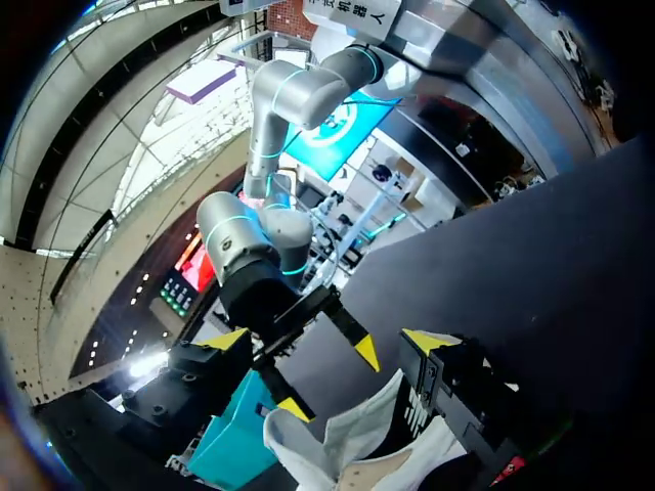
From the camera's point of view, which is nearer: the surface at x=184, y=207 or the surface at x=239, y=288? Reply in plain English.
The surface at x=239, y=288 is closest.

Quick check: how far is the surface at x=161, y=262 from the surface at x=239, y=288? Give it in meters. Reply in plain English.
About 7.05 m.

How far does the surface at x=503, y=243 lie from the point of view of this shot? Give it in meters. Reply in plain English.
The depth is 0.25 m.

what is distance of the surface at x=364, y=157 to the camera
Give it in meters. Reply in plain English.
Depth: 3.46 m.

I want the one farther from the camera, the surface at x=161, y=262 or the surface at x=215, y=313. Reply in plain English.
That's the surface at x=215, y=313.

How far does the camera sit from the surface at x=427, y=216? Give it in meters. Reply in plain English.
About 1.97 m.

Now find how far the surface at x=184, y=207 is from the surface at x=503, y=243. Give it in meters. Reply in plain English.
Looks like 6.47 m.

